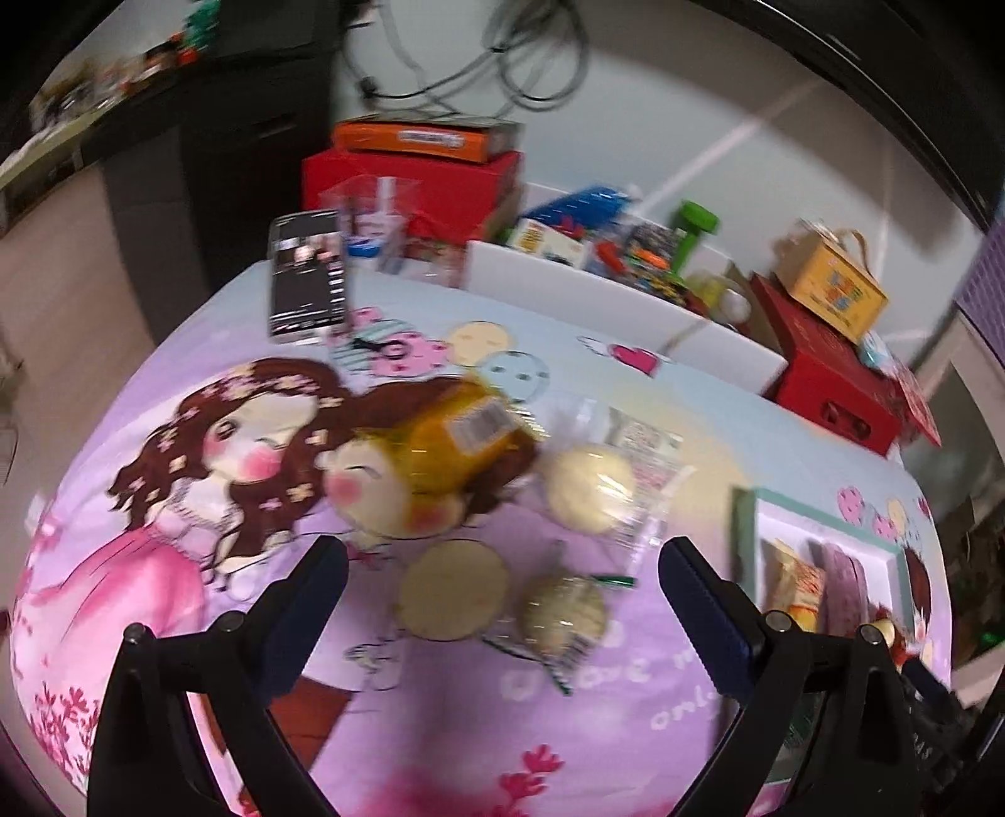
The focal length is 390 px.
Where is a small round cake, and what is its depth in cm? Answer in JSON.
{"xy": [588, 481], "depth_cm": 22.1}
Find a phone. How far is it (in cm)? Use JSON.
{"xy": [305, 242], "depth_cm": 32.1}
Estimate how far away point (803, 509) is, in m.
0.260
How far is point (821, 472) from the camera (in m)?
0.330
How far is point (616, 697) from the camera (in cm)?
18.0
